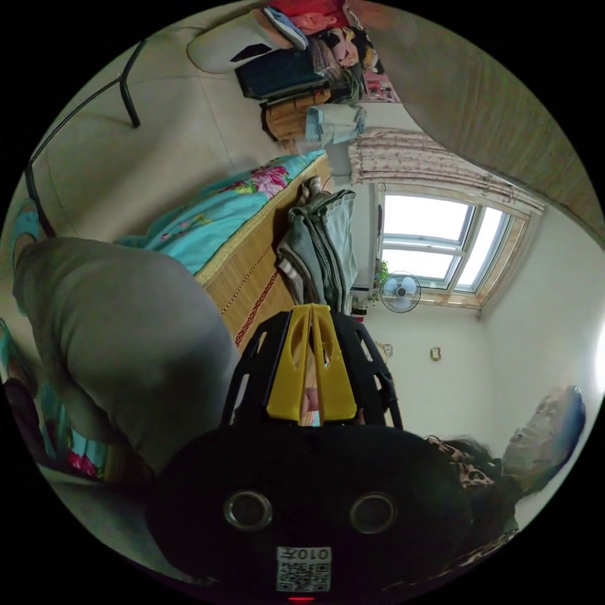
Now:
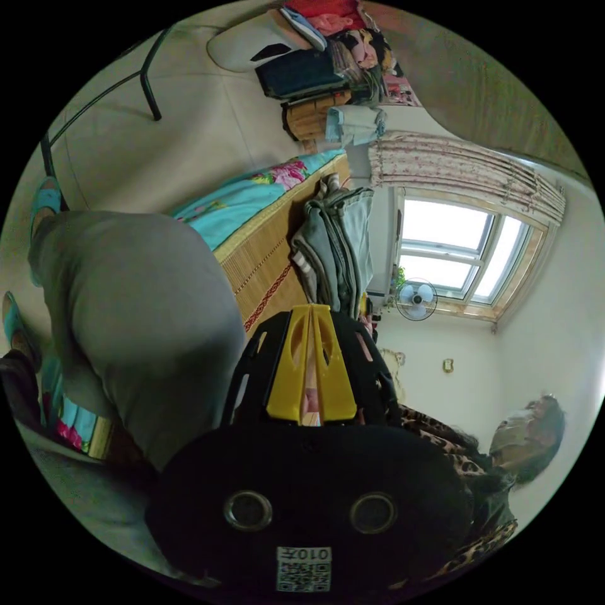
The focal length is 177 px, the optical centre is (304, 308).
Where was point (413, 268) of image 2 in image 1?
[396, 261]
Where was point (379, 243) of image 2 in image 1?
[361, 239]
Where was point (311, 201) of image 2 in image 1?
[294, 209]
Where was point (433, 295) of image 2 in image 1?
[416, 286]
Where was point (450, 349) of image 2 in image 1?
[437, 338]
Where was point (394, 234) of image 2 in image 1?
[375, 229]
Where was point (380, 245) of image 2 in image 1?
[363, 241]
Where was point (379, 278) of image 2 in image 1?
[363, 272]
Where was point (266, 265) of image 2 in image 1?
[254, 274]
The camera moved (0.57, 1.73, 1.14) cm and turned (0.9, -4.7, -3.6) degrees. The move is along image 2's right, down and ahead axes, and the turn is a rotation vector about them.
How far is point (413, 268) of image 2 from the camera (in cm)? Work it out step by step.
Match in image 1: (396, 261)
Lens distortion: too large to triangulate
Depth by eye ≈ 211.0 cm
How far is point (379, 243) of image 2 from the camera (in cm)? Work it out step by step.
Match in image 1: (361, 239)
Lens distortion: too large to triangulate
Depth by eye ≈ 176.6 cm
